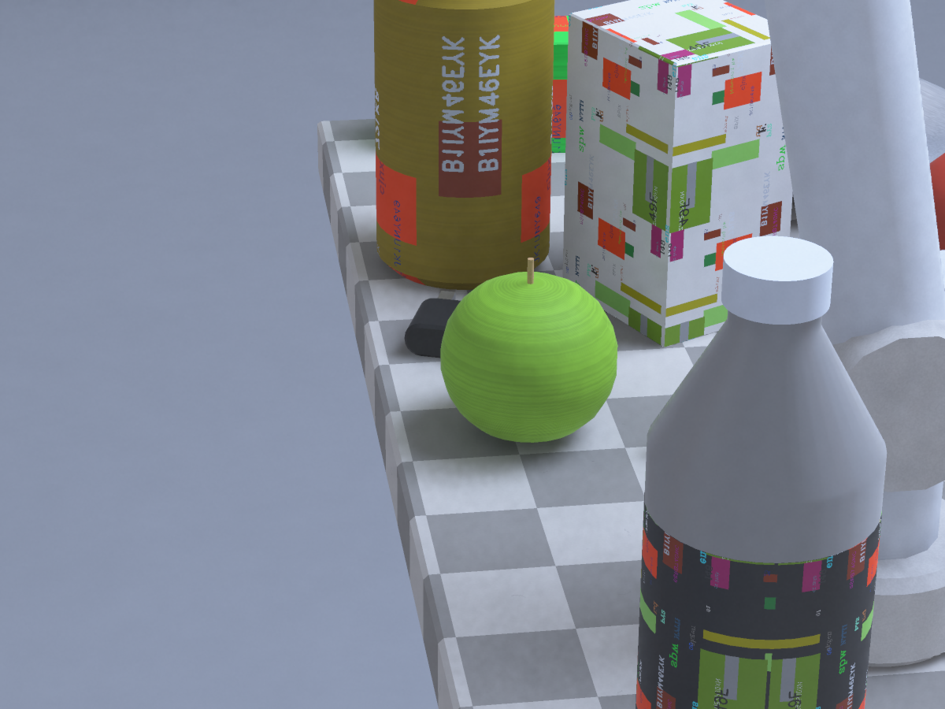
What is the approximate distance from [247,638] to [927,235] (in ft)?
4.684

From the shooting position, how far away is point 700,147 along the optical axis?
104.5cm

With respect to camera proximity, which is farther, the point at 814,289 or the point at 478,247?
the point at 478,247

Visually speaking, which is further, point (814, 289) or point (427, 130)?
point (427, 130)

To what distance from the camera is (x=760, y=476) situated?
695mm

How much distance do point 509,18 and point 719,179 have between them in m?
0.112

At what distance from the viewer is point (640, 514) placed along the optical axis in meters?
0.953

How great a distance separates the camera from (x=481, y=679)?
85.4 cm

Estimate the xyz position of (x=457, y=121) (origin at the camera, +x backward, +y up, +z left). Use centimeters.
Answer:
(-108.6, 9.9, 0.7)

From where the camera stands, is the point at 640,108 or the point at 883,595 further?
the point at 640,108

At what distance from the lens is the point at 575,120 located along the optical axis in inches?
42.96

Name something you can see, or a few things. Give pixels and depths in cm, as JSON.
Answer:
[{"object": "bottle", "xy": [761, 506], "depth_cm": 69.6}]

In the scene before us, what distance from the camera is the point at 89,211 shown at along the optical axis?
2.984 metres

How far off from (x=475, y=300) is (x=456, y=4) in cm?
15.0

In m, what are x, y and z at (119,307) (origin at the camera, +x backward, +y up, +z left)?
(-2.752, 0.051, 0.381)

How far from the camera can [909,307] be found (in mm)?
816

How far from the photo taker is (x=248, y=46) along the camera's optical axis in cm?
349.6

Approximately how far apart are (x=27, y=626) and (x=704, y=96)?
1290 mm
